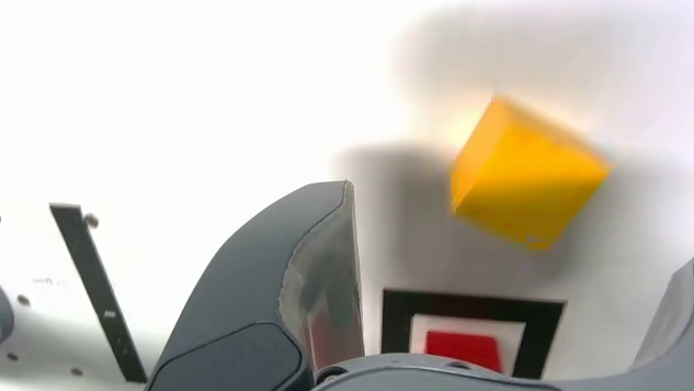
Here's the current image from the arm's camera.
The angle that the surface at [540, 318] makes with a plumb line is 90 degrees.
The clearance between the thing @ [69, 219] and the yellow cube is 20.4cm.
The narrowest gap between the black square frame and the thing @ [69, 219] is 17.1cm.
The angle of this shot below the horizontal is 62 degrees.
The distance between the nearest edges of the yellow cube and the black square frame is 6.7cm.
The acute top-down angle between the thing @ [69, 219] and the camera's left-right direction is 87 degrees.
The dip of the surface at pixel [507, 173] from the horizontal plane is 0 degrees.
